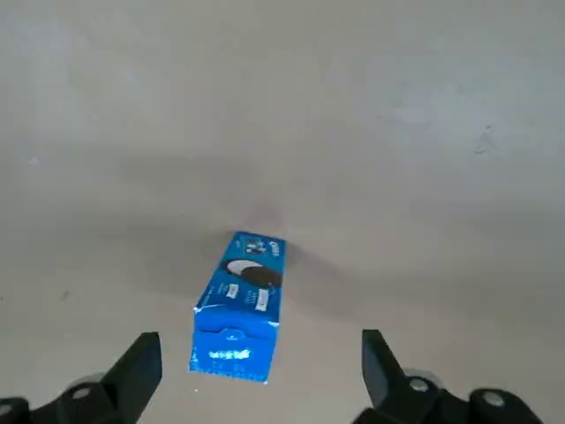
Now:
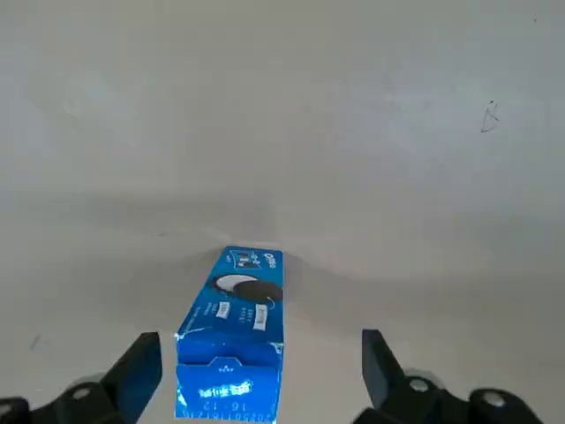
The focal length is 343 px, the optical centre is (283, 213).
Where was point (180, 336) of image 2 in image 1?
[198, 309]
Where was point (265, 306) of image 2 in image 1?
[266, 291]
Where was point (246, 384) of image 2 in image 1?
[246, 351]
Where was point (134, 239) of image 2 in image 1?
[157, 217]
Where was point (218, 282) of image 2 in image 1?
[229, 265]
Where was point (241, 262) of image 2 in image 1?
[249, 248]
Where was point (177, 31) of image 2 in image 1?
[210, 35]
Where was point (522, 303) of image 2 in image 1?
[492, 307]
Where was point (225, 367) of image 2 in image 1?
[231, 337]
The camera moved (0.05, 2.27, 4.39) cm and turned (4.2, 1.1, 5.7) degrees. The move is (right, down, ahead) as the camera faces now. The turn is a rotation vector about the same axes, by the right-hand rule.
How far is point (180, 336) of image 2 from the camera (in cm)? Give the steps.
Same point in image 1: (198, 309)
Lens distortion: small
Without the rotation = (198, 309) rotated by (-4.2, -1.1, -5.7) degrees = (200, 346)
Parallax in x = 200 - 180 = 20 px
Pixels from centre = 200 - 283 = -83 px
Depth = (focal length × move right - pixels from centre × move ahead) / parallax = (343 × 0.05 - (-83) × 4.39) / 20 = (17.15 - (-364.37)) / 20 = 381.52 / 20 = 19.1 cm
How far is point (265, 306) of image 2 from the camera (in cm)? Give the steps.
Same point in image 1: (266, 291)
Lens distortion: small
Without the rotation = (266, 291) rotated by (-4.2, -1.1, -5.7) degrees = (268, 320)
Parallax in y = 320 - 306 = 14 px
Pixels from centre = 320 - 213 = 107 px
Depth = (focal length × move down - pixels from centre × move ahead) / parallax = (343 × 2.27 - 107 × 4.39) / 14 = (778.61 - 469.73) / 14 = 308.88 / 14 = 22.1 cm
